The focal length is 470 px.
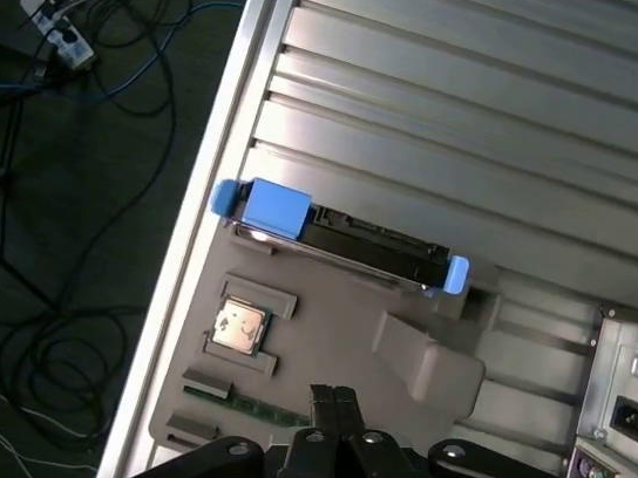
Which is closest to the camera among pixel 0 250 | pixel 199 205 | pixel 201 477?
pixel 201 477

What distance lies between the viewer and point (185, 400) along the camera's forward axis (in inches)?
13.60

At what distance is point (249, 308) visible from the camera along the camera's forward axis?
1.108ft

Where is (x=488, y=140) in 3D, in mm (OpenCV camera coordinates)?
(133, -78, 370)

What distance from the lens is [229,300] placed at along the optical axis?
0.34m

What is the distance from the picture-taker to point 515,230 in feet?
1.21

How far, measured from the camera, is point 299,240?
206mm

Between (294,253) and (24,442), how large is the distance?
46.73 inches

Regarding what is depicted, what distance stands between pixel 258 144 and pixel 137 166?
2.929 feet

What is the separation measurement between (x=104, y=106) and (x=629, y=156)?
114.0cm

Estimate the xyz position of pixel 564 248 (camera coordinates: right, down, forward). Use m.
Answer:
(0.193, 0.008, 0.372)

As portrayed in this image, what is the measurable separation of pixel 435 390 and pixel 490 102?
0.25 metres

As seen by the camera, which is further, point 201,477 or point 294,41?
point 294,41

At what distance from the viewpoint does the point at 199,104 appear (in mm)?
1164

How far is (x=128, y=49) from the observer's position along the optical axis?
1.16 metres

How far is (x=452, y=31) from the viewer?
37.0cm
